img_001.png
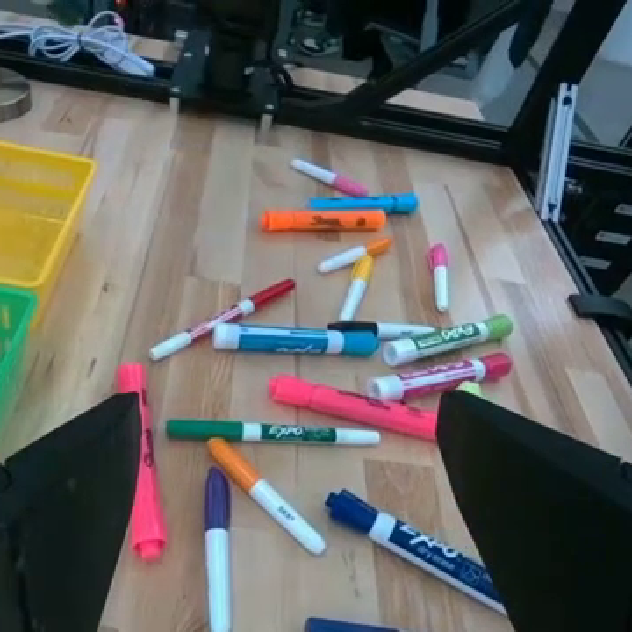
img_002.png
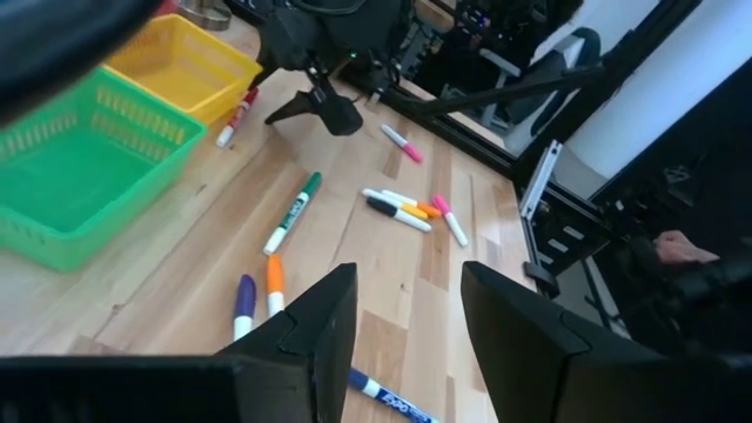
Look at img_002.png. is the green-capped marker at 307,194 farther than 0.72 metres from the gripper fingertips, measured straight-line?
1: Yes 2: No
2
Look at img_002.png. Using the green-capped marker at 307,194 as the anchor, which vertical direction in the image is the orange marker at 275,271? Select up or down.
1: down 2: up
1
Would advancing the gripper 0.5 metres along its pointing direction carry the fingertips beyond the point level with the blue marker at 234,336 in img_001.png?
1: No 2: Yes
2
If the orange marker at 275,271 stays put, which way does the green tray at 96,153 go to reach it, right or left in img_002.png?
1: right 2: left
1
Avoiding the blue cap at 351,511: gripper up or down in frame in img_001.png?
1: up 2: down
1
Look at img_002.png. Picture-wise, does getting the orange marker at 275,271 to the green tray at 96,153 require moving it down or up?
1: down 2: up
2
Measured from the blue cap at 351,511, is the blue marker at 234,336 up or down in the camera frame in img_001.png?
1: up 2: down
1
